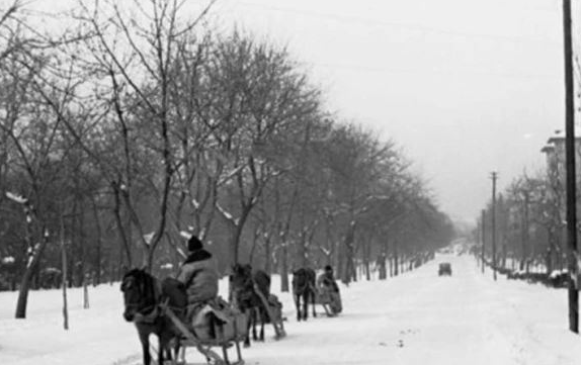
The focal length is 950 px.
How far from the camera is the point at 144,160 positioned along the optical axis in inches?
1346

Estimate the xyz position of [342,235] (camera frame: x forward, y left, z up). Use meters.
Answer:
(77.37, -4.23, -4.27)

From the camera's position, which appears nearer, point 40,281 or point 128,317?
point 128,317

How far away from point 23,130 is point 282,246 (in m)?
24.0

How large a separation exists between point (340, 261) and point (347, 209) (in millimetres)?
10943

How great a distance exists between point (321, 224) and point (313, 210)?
573 inches

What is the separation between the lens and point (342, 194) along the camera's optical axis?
6427cm

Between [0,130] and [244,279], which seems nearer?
[244,279]

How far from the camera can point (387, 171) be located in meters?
72.6

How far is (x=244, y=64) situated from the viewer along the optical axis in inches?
1354

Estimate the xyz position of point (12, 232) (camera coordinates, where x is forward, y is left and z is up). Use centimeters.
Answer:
(7343, 2150, -384)

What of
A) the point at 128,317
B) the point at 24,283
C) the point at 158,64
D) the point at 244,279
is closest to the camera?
the point at 128,317

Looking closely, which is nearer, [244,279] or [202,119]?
[244,279]

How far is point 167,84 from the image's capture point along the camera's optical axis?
85.4ft

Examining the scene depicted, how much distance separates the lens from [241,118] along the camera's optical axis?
1323 inches

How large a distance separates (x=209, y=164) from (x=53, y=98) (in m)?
7.58

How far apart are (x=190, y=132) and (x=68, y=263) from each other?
50.6m

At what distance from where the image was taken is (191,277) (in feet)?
50.5

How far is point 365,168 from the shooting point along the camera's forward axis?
65999 millimetres

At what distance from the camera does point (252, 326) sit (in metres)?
22.3

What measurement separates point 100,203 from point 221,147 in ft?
119

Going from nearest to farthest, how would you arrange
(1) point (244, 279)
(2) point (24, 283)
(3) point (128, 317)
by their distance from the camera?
(3) point (128, 317) < (1) point (244, 279) < (2) point (24, 283)

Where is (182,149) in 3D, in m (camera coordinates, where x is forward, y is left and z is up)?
(32.28, 3.67, 1.14)
